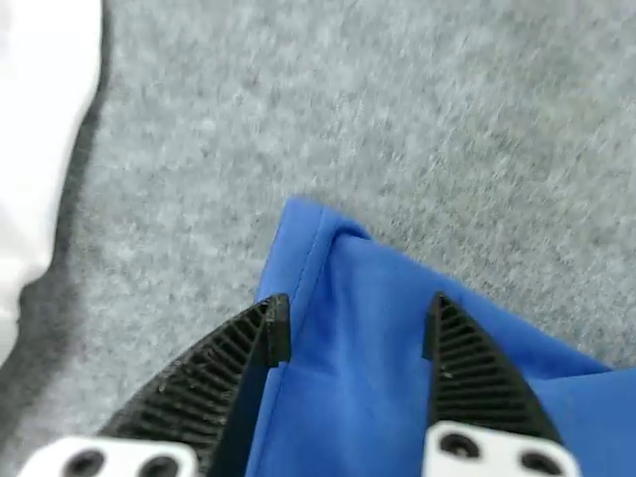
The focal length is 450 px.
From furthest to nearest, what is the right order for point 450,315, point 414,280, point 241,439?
point 414,280 → point 450,315 → point 241,439

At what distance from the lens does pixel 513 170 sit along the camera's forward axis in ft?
0.507

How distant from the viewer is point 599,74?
156 millimetres

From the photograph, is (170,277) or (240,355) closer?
(240,355)

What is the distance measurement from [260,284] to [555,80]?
4.73 inches

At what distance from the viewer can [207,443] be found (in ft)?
0.258

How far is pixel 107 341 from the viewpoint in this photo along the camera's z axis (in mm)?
146

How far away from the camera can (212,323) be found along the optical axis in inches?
5.84

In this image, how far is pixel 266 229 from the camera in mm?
148

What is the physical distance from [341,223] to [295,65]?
0.053m

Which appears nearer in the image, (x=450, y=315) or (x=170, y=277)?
(x=450, y=315)

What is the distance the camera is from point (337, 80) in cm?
14.6

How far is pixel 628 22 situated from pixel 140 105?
0.168 m

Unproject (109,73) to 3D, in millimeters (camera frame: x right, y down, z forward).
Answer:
(-60, -49, 139)

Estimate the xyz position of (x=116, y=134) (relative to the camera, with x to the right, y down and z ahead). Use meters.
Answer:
(-0.059, -0.031, 0.141)

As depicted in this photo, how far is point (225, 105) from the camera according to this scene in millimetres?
143

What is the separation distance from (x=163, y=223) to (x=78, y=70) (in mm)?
52

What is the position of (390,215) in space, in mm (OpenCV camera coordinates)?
(28, -6, 151)

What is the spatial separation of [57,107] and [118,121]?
17mm

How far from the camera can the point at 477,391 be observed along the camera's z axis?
0.089 meters

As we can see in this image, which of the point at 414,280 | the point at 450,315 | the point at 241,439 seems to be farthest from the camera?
the point at 414,280

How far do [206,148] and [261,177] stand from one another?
20 millimetres

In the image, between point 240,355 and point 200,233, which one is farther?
point 200,233
